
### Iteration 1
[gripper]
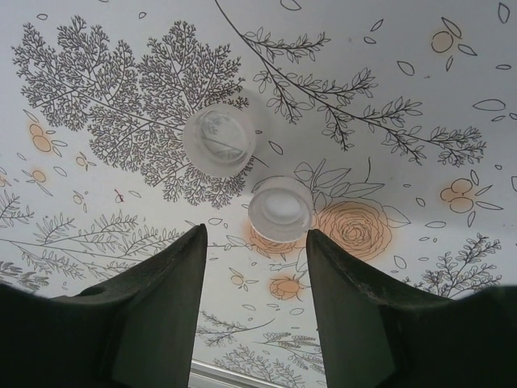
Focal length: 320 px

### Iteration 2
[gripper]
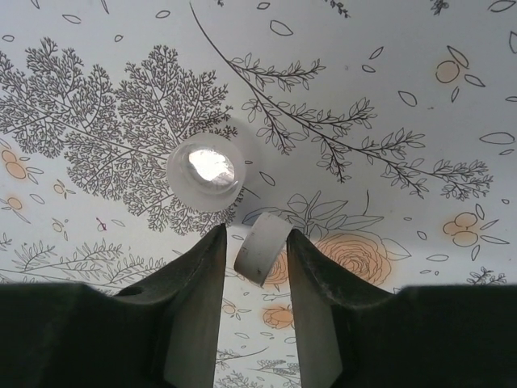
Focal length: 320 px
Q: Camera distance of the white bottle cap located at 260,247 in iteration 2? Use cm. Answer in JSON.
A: {"estimate_cm": 13.6}
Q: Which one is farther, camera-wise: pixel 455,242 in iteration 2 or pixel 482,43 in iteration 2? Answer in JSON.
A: {"estimate": "pixel 455,242 in iteration 2"}
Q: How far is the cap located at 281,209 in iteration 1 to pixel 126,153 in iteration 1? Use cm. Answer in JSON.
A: {"estimate_cm": 8.8}
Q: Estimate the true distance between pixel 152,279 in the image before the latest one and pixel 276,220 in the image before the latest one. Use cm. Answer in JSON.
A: {"estimate_cm": 8.5}
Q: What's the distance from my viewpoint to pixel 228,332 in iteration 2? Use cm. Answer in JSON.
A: {"estimate_cm": 19.9}
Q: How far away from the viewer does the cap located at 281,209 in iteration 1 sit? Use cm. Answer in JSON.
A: {"estimate_cm": 15.9}
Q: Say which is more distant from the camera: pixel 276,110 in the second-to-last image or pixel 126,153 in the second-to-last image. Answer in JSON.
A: {"estimate": "pixel 126,153 in the second-to-last image"}
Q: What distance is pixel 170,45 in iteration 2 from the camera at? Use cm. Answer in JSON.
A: {"estimate_cm": 12.0}
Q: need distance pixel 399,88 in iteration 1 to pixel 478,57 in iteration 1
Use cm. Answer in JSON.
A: {"estimate_cm": 2.8}
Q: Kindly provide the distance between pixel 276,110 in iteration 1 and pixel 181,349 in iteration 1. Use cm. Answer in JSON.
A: {"estimate_cm": 10.2}
